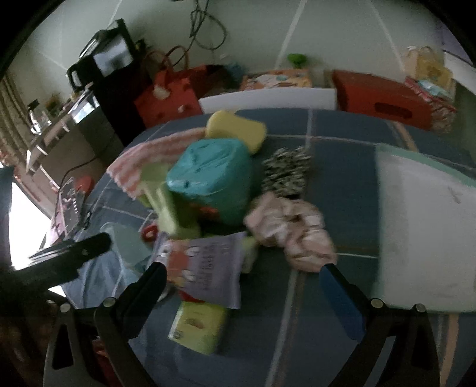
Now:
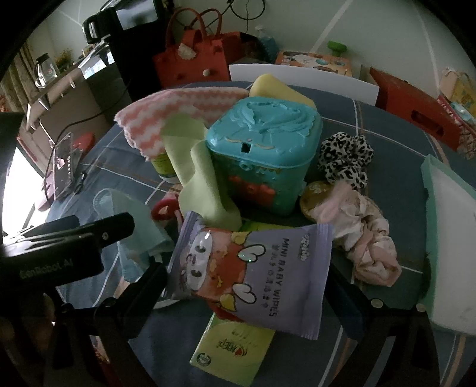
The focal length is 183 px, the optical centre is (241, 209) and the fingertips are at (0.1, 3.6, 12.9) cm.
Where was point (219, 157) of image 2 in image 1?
[175, 192]
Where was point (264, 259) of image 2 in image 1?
[199, 254]
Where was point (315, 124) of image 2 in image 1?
[235, 156]
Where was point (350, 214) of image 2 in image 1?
[274, 217]
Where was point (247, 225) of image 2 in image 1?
[203, 235]
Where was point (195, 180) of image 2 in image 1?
[164, 210]
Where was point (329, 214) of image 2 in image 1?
[253, 221]
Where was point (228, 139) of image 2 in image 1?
[177, 180]
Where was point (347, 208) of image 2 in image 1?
[271, 213]
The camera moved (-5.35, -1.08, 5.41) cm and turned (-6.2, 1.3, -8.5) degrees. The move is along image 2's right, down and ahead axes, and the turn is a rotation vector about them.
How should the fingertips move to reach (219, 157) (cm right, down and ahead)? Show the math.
In image 1: (175, 192)
Lens distortion: too large to triangulate
Depth ~ 12.7 cm
Right of the camera ~ -1.6 cm
Down from the camera ~ -3.8 cm
From the fingertips = (right, down, depth) - fingertips = (-1.6, -3.8, 12.7) - (0.1, 3.6, 12.9) = (-1.7, -7.4, -0.2) cm
Between the fingers? no
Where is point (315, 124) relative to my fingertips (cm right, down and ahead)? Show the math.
In image 1: (235, 156)
Lens distortion: too large to triangulate
Depth ~ 11.7 cm
Right of the camera ~ 5.5 cm
Down from the camera ~ -6.3 cm
From the fingertips = (right, down, depth) - fingertips = (5.5, -6.3, 11.7) - (0.1, 3.6, 12.9) = (5.4, -9.9, -1.2) cm
Between the fingers? no
